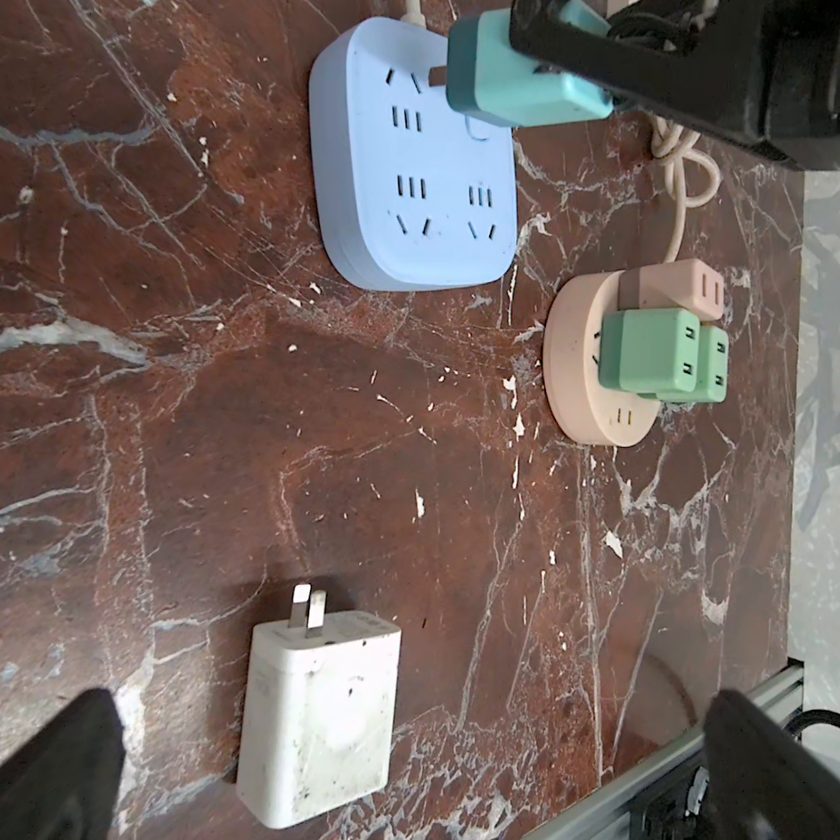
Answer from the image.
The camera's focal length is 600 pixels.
(1) If pixel rows were numbered from the bottom of the photo upward, which of the white charger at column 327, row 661 or the round power strip would sit on a lower-numbered row?
A. the round power strip
B. the white charger
Solution: B. the white charger
(2) If a person described the white charger as being to the left of the round power strip here, did they get it right?
A. yes
B. no
Solution: A. yes
(3) If the camera were centred on the round power strip and should pan to centre the white charger, which pan direction would be an error, left or right?
A. right
B. left
Solution: A. right
(4) Dragging both straight at the camera, does the round power strip reach it after the white charger?
A. no
B. yes
Solution: B. yes
(5) Reading the photo as a north-up map, which of the white charger or the round power strip would you reach first when walking in from its southern edge?
A. the white charger
B. the round power strip
Solution: A. the white charger
